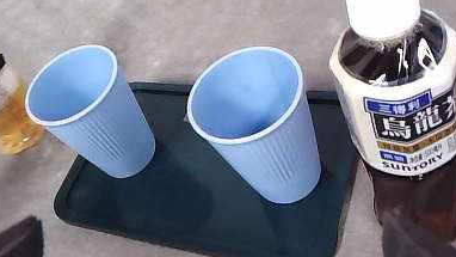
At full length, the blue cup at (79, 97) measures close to 11.9 centimetres.
